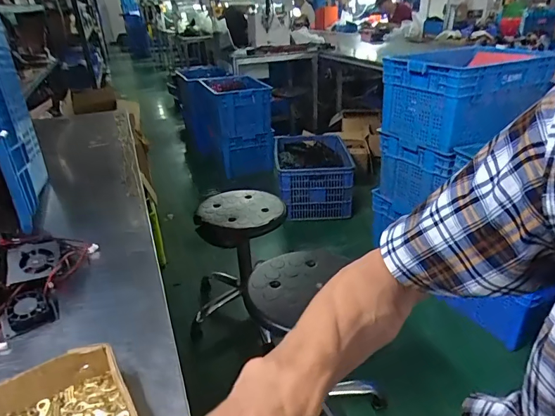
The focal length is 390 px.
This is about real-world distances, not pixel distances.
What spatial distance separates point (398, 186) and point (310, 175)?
1.969ft

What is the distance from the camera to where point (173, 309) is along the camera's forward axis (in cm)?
185.6

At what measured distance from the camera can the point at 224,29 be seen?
2694 mm

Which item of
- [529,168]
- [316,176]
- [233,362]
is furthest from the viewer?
[316,176]

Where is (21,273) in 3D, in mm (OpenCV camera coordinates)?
(-307, 79, 480)

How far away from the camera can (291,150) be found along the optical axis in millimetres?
2434

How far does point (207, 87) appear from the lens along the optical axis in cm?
273.6

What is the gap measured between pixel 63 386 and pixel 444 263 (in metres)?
0.363

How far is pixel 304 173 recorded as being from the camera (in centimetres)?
214.4

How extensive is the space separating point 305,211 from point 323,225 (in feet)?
0.420

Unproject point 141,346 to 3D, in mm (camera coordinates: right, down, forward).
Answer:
(-142, 146, 418)

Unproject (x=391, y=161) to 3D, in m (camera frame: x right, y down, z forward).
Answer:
(0.474, -0.194, 1.628)

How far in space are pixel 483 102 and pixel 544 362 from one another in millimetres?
1281

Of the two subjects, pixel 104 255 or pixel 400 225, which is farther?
pixel 104 255

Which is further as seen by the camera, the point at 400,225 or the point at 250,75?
the point at 250,75

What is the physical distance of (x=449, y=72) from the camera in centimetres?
124.4

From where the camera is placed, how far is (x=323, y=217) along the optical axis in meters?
2.251

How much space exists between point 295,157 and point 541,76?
1254 mm

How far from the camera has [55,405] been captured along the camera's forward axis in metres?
0.355

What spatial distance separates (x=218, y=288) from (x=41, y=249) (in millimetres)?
1415

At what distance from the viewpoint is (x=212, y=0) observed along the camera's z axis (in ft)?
7.613

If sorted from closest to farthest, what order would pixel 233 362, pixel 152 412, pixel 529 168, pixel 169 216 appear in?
pixel 529 168
pixel 152 412
pixel 233 362
pixel 169 216

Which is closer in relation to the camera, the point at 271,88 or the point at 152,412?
the point at 152,412
